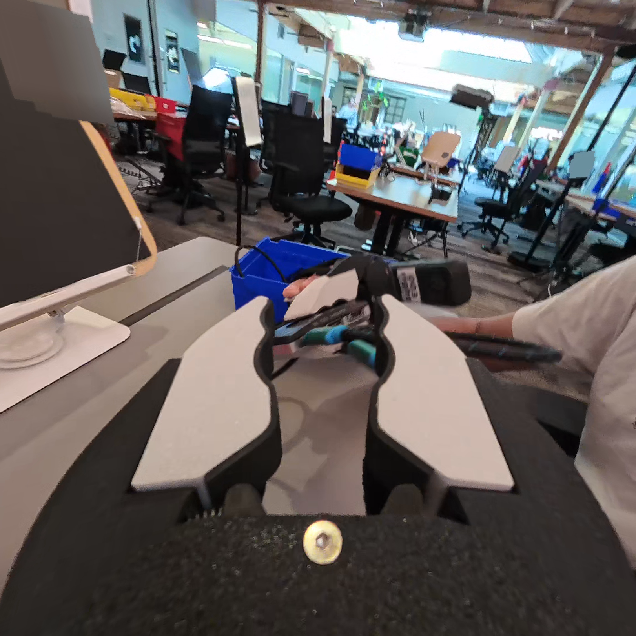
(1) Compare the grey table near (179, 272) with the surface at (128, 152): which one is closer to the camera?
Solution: The grey table near (179, 272).
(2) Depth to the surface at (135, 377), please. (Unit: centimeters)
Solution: About 46.2 cm.
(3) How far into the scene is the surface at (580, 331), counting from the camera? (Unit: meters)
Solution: About 0.393 m.
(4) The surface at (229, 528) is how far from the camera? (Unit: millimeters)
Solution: About 51 mm.
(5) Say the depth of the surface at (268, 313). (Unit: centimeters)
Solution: About 11.7 cm.
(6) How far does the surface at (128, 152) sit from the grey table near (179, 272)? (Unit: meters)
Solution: About 5.176 m.
